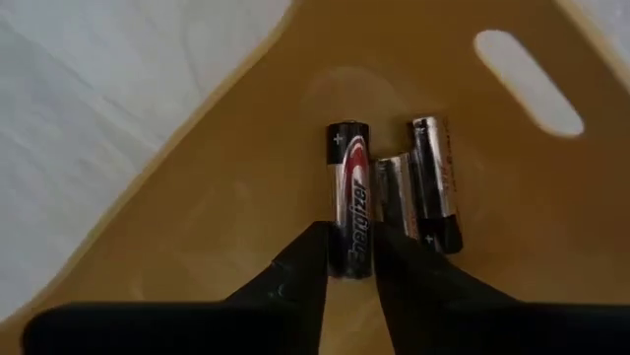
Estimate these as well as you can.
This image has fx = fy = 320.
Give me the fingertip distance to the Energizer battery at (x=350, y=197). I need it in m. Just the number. 0.017
